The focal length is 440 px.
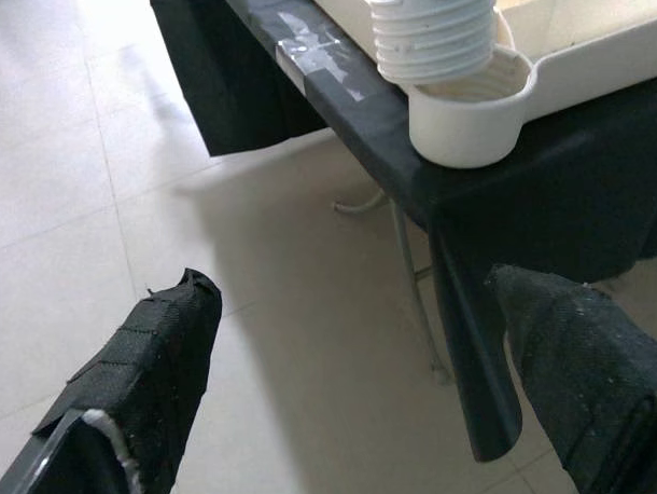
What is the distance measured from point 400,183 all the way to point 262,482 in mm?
744

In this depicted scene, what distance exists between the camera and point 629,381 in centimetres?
6.2

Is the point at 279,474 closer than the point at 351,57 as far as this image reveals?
No

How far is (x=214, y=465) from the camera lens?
0.83 metres

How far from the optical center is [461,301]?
236 millimetres

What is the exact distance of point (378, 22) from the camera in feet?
0.68

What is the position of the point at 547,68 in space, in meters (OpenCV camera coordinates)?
(0.109, -0.088, 0.218)

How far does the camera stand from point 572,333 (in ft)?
0.24

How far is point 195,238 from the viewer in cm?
117.5

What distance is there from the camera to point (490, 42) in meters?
0.21

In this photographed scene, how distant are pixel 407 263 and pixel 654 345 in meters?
0.79

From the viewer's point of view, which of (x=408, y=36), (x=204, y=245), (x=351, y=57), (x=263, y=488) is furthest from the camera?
(x=204, y=245)

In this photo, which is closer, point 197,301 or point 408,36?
point 197,301

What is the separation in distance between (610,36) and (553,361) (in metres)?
0.21

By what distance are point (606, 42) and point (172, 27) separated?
33.65 inches

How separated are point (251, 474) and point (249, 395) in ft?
0.48

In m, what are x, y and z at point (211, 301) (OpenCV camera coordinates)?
(-0.025, 0.011, 0.094)

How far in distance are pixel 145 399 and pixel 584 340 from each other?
6.9cm

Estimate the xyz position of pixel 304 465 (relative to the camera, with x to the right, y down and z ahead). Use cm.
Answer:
(-4.4, 40.2, 81.5)

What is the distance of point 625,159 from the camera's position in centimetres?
25.4

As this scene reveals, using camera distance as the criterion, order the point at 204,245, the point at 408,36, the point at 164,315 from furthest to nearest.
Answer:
the point at 204,245, the point at 408,36, the point at 164,315

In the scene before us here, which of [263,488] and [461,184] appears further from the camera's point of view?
[263,488]

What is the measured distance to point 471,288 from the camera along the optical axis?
0.24 m
